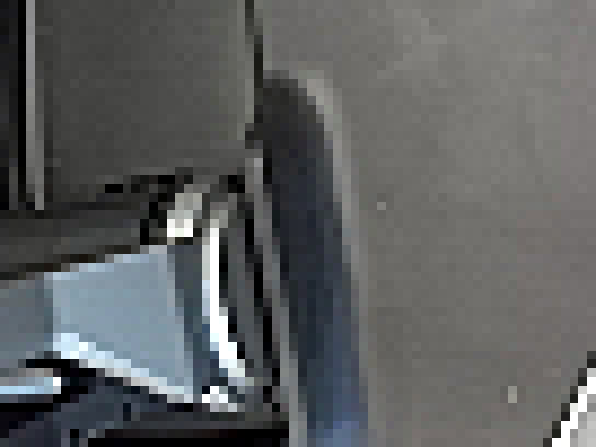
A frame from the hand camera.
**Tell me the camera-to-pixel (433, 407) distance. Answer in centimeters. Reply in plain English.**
Estimated at 40.3 cm.

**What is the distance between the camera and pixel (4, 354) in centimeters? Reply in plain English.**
Roughly 26.7 cm from the viewpoint.

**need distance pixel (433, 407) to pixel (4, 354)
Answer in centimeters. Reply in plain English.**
Approximately 22.2 cm.

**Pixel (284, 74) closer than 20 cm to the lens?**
no

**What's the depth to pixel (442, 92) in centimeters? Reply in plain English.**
Its depth is about 41.2 cm.

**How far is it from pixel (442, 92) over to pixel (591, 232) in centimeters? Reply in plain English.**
Straight line: 10.0 cm.

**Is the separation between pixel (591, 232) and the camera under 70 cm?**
yes

